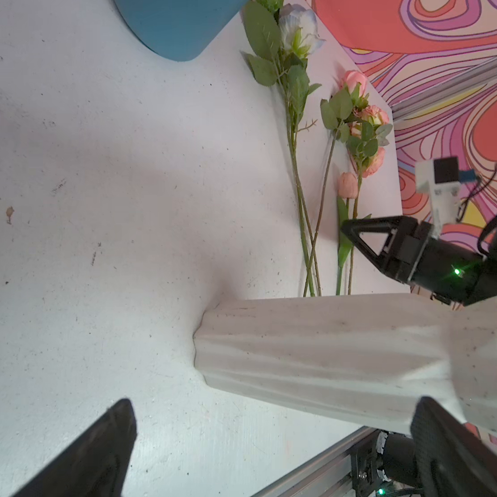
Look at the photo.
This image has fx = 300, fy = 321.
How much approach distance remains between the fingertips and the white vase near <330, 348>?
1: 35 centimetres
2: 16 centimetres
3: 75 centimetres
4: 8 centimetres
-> 4
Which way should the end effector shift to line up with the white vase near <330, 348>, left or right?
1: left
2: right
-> 2
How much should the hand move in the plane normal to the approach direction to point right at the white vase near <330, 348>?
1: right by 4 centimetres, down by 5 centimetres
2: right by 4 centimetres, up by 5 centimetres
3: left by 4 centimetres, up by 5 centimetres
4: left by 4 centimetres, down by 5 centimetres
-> 1
